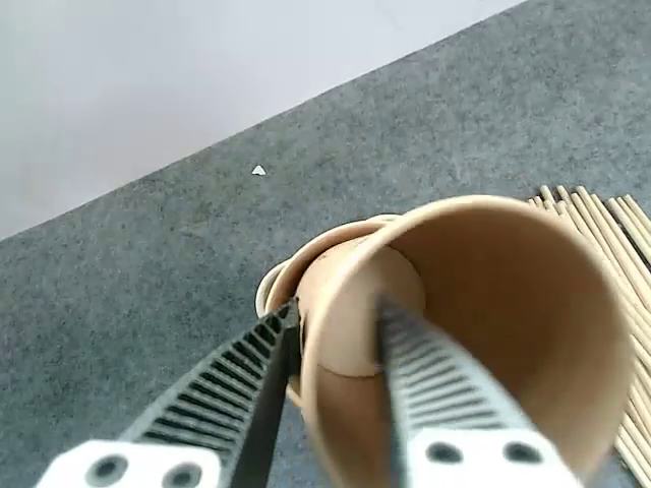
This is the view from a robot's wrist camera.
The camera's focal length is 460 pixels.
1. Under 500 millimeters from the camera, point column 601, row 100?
yes
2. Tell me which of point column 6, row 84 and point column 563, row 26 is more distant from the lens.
point column 563, row 26
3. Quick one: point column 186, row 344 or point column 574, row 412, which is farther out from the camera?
point column 186, row 344
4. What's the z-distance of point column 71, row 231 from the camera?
403 millimeters
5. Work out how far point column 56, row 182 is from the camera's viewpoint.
382 millimeters
